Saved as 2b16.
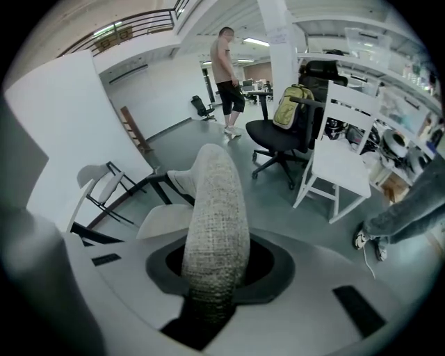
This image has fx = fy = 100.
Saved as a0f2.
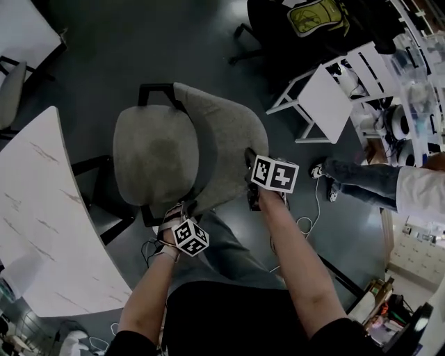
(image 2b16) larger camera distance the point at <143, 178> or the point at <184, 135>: The point at <184, 135>.
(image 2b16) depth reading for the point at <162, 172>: 1.6 m.
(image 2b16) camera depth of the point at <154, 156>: 2.1 m.
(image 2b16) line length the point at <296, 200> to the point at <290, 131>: 0.6 m.
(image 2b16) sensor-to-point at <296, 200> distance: 0.8 m.
